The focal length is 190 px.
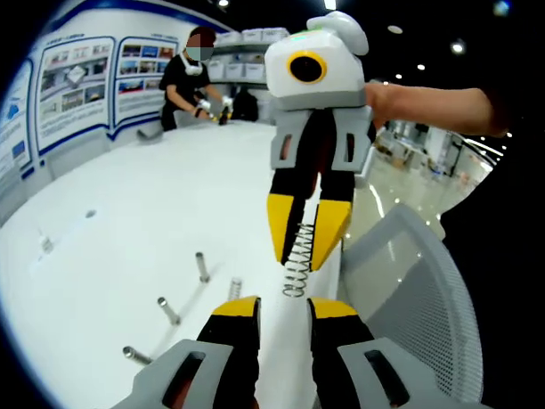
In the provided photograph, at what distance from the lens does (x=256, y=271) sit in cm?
29.8

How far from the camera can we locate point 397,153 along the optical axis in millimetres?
4475

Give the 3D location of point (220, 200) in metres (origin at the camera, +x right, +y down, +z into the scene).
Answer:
(-0.133, -0.012, 0.469)

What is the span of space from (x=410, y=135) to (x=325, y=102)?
6518 millimetres

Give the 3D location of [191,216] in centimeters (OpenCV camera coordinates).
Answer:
(-18.1, 2.5, 39.7)

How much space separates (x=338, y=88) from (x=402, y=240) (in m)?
0.250

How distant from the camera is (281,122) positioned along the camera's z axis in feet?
0.507

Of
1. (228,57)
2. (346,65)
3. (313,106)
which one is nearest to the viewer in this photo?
(346,65)

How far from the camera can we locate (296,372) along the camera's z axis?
16.1cm

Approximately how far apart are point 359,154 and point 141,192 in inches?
21.39

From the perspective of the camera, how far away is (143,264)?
0.261 metres

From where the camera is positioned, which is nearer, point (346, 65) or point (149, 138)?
point (346, 65)

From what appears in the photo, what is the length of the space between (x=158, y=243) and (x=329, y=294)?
320mm

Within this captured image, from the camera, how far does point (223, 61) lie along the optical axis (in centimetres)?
199.7

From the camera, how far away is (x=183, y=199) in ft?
1.474

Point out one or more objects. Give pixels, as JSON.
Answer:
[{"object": "spring", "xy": [300, 256]}]

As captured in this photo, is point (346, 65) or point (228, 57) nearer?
point (346, 65)

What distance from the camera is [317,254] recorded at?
11.3cm
